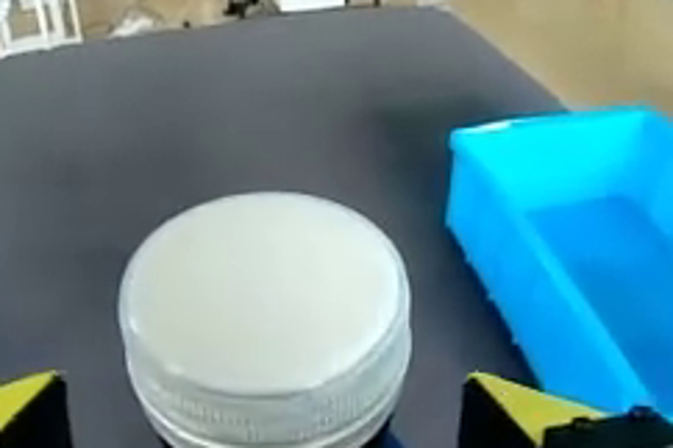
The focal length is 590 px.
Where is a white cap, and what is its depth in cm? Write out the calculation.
Location: (262, 304)
Endpoints: (127, 342), (407, 328)
Apparent size = √((407 − 127)² + (342 − 328)²) = 280 px
True size ≈ 3.8 cm
Distance = focal length × true size ÷ apparent size = 590 × 3.8 ÷ 280 = 8.0 cm
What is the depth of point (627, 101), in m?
2.074
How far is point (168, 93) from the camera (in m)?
0.572
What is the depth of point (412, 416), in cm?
26.7
